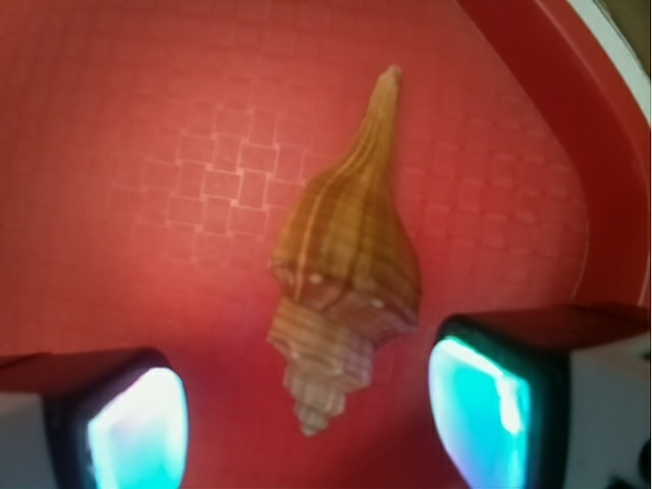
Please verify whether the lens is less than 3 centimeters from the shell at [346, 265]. nope
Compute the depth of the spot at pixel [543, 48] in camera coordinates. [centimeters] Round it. 8 centimeters
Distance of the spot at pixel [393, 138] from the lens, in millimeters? 79 millimeters
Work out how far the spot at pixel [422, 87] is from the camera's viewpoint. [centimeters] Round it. 9 centimeters
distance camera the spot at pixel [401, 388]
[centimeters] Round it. 9 centimeters
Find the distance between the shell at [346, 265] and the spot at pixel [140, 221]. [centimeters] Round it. 6 centimeters
